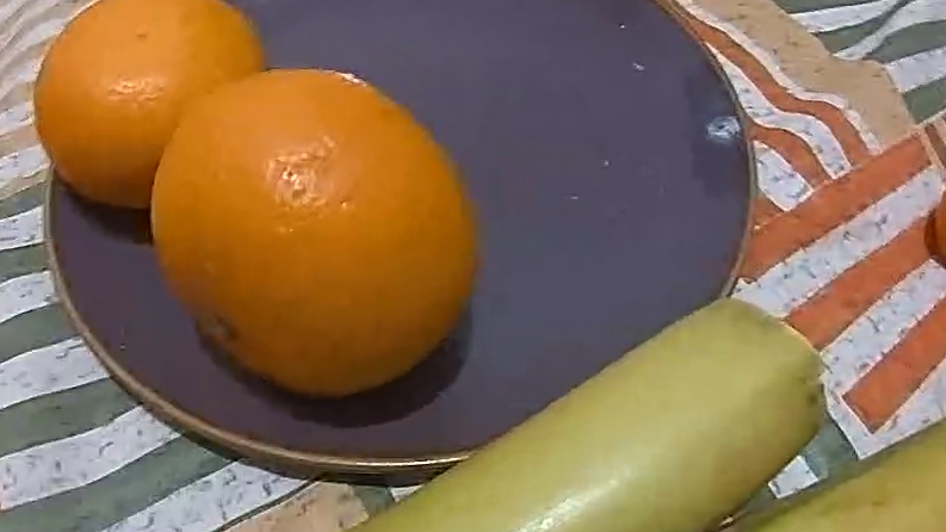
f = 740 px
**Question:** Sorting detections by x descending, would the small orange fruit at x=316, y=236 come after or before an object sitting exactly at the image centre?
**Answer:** After

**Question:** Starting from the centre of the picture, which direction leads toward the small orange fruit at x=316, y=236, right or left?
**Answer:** Left

